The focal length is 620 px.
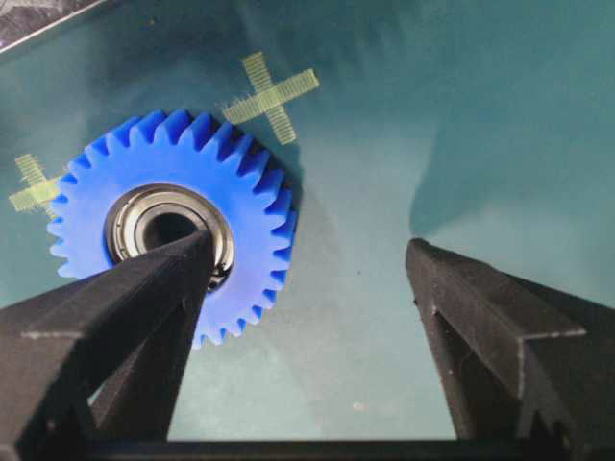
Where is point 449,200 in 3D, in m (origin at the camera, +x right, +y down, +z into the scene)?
(0.040, -0.011, 0.170)

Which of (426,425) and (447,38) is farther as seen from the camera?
(426,425)

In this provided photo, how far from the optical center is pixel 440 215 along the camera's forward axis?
0.172 meters

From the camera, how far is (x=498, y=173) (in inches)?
6.54

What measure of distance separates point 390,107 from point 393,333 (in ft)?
0.224

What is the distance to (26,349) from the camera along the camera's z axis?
8.6 cm

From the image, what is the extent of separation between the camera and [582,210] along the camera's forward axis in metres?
0.169

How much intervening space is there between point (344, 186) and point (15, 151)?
3.59 inches

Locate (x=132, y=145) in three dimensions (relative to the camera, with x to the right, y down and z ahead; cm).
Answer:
(-4.1, -2.3, 15.0)

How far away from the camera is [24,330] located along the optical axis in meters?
0.091

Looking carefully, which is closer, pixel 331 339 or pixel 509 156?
pixel 509 156

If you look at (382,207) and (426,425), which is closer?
(382,207)

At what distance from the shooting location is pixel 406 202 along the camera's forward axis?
0.171m

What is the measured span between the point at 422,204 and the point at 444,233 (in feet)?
0.036

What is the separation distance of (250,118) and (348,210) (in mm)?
37

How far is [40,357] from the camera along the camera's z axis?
0.083m

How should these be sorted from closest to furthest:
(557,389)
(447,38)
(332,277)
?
(557,389)
(447,38)
(332,277)

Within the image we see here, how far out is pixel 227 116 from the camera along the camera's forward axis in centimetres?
16.5

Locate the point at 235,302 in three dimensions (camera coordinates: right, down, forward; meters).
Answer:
(-0.018, 0.017, 0.166)

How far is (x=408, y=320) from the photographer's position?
186 mm

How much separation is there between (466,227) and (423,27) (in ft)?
0.180

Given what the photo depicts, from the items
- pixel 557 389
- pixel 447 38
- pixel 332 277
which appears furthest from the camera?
pixel 332 277

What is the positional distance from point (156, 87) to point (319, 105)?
4.3 cm
